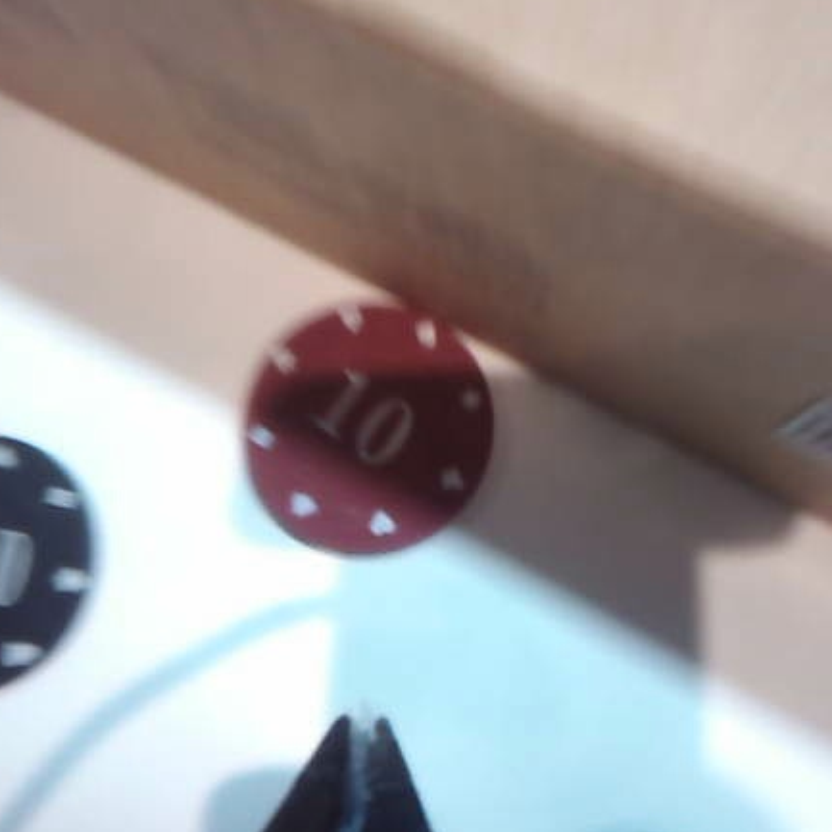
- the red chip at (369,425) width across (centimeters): 3.8
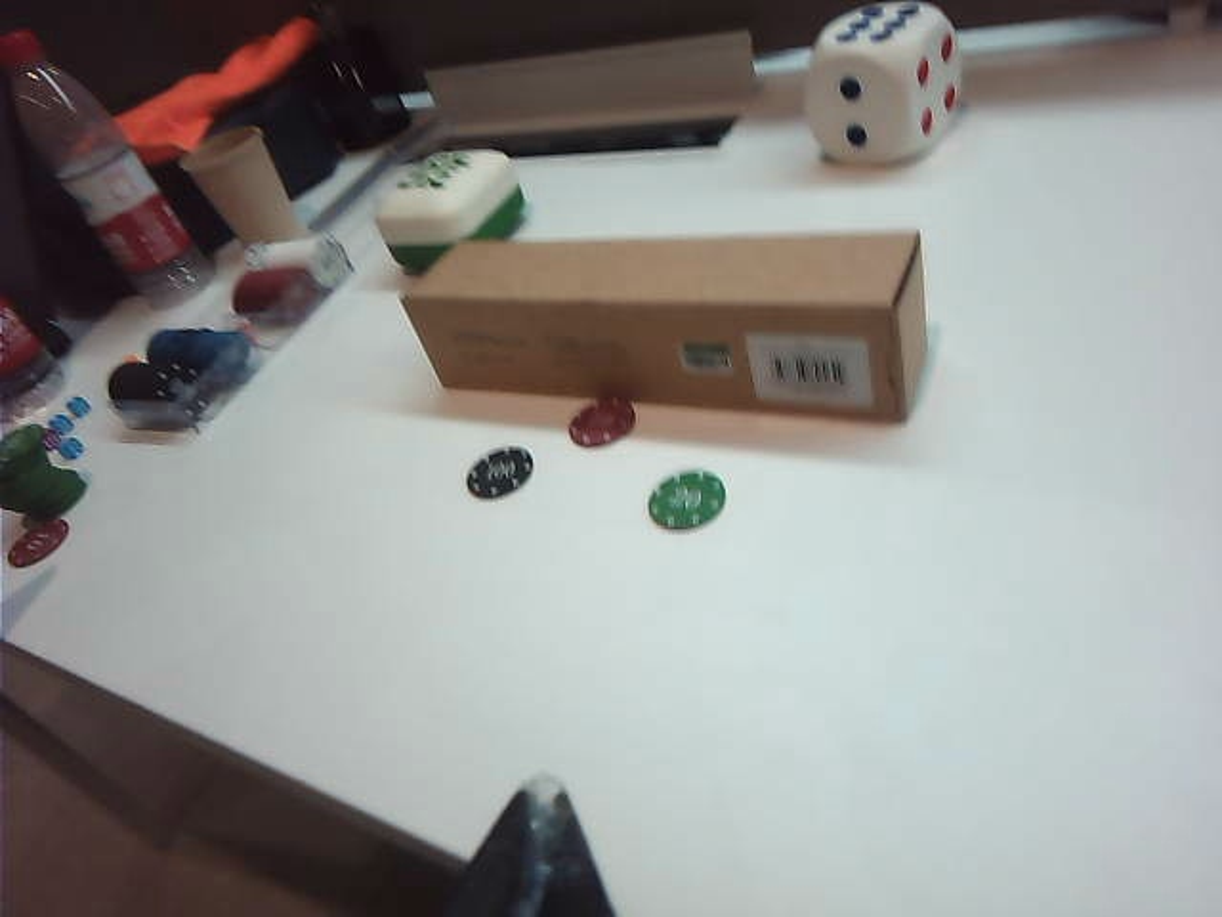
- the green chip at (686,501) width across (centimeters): 3.9
